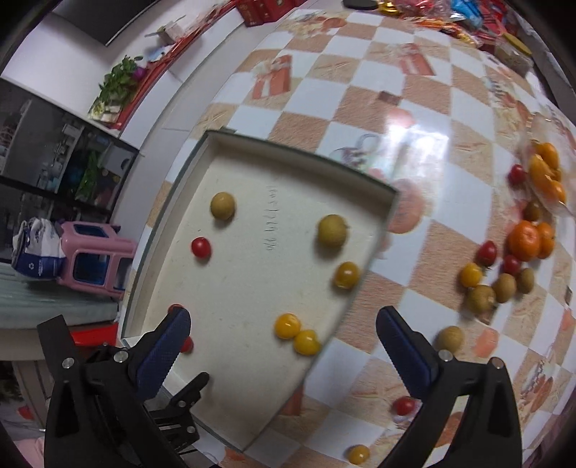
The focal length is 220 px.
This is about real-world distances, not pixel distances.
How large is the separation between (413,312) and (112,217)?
164.8 cm

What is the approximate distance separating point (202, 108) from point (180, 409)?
1415 millimetres

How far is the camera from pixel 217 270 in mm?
219

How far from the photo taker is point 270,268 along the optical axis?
0.663ft

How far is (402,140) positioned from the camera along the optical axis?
18.2 centimetres

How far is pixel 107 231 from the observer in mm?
1013

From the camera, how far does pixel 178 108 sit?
1166mm

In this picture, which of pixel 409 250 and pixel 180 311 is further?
pixel 409 250

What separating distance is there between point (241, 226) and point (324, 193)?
8.7cm

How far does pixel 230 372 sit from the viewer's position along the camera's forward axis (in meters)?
0.20

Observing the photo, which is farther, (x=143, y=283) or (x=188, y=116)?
(x=188, y=116)

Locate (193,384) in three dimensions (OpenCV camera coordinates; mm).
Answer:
(-84, 131, 168)

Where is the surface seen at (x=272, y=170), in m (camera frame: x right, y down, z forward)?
(-0.011, -0.076, 0.215)

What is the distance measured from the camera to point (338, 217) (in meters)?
0.17

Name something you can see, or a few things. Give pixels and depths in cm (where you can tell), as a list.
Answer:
- red tomato (404,406): 13.5 cm
- checked tablecloth (414,108): 18.0 cm
- pink stool (95,257)
- yellow tomato (470,274): 13.3 cm

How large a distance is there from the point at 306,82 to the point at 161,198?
0.805 ft

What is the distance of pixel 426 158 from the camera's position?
17.2cm

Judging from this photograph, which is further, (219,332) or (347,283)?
(219,332)
